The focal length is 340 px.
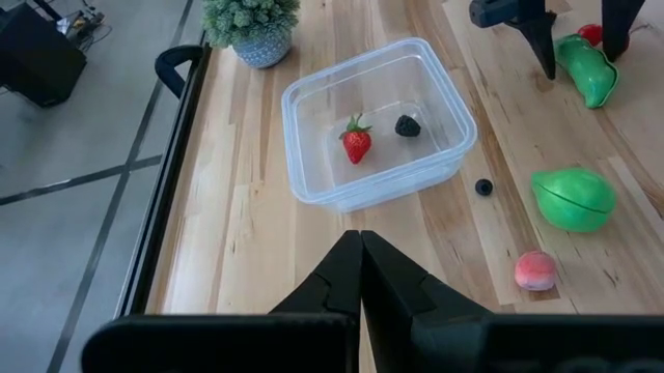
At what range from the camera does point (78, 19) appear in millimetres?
3512

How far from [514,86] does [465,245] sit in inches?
7.52

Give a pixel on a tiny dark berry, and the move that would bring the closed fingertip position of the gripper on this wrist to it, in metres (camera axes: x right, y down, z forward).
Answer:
(485, 187), offset (0.128, -0.021, 0.198)

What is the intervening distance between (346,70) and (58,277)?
2.22m

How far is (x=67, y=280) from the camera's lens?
1.80m

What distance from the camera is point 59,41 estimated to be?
3.03m

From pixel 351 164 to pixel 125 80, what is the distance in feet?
10.51

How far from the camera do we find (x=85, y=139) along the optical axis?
255.4cm

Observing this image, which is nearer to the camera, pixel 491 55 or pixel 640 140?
pixel 640 140

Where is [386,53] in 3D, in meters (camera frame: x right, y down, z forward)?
(0.056, -0.147, 0.362)

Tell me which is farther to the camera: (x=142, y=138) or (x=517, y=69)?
(x=142, y=138)

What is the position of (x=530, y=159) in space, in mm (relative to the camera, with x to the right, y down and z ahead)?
(183, -28, 311)

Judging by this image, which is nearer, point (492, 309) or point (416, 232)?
point (492, 309)

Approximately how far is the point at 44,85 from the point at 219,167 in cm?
347.7

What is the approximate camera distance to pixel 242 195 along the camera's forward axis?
1.341ft

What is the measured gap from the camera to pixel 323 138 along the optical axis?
412 millimetres

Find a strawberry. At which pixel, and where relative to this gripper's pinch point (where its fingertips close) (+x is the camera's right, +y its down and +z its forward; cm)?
(356, 142), offset (1.3, -6.9, 24.8)

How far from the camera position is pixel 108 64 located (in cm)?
313.6

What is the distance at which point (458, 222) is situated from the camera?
11.93 inches
